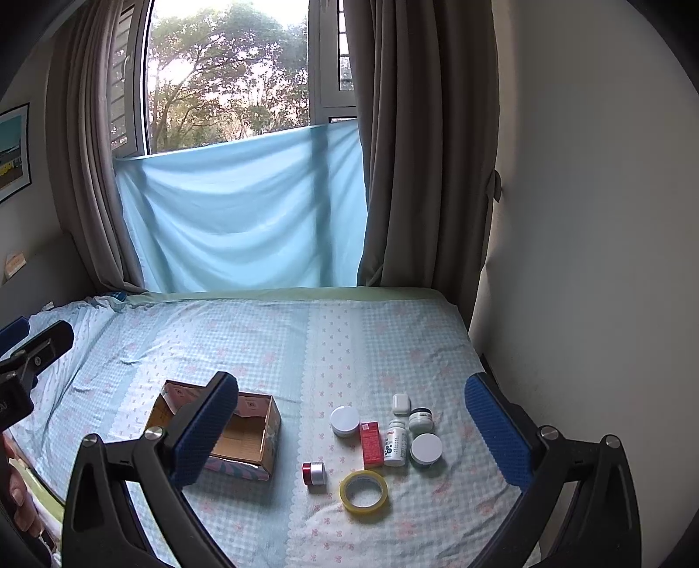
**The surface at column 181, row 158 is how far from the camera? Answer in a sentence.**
By my estimate, the surface at column 181, row 158 is 0.894 metres from the camera.

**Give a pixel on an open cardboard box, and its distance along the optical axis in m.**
column 245, row 441, 0.534 metres

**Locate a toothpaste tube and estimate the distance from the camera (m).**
I can't tell, because I don't see any toothpaste tube.

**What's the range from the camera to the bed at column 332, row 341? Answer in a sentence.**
The photo places the bed at column 332, row 341 at a depth of 0.806 metres.

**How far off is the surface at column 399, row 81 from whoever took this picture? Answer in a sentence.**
The surface at column 399, row 81 is at a depth of 0.585 metres.

